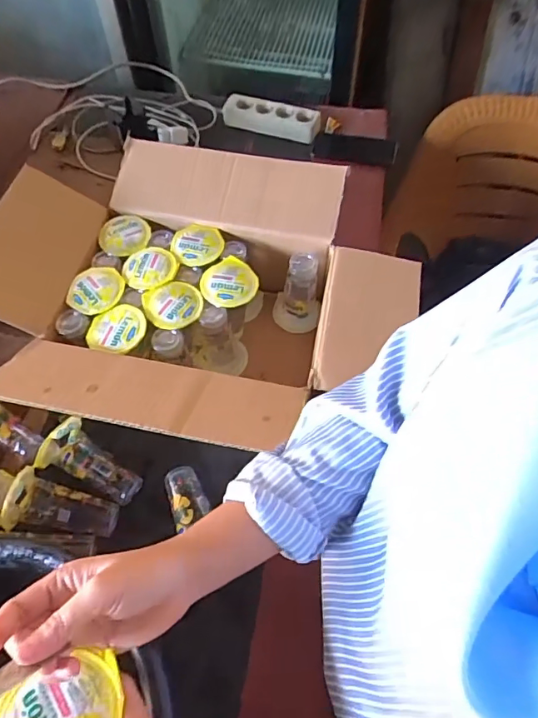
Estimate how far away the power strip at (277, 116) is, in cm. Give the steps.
Opposite edges: (222, 107), (320, 128)
Real size ≈ 20.7 cm
Apparent size = √((320 - 222)² + (128 - 107)²) = 100 px
Focal length ≈ 500 px
Distance from the camera = focal length × real size / apparent size = 500 × 20.7 / 100 = 103.5 cm
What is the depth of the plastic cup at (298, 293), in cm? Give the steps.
Opposite edges: (296, 253), (296, 334)
Real size ≈ 11.9 cm
Apparent size = 334 - 253 = 81 px
Distance from the camera = focal length × real size / apparent size = 500 × 11.9 / 81 = 73.5 cm
